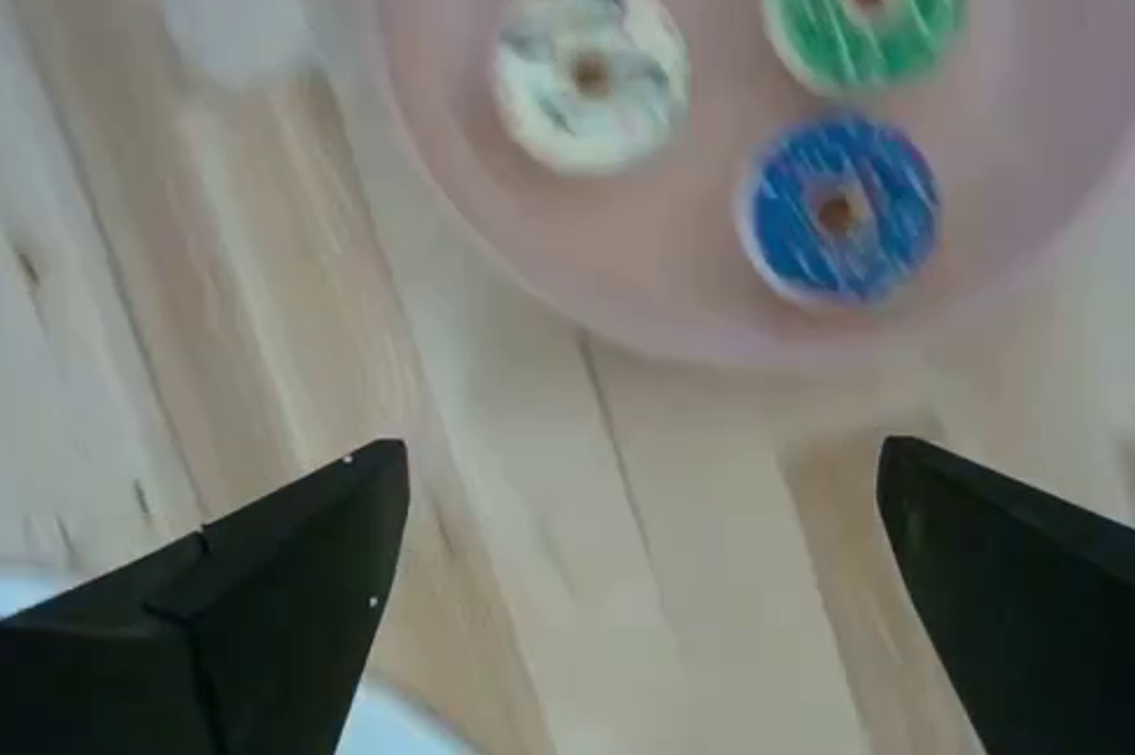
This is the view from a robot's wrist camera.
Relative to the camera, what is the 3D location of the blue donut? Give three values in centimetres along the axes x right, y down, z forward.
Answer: (6.1, -3.0, 17.9)
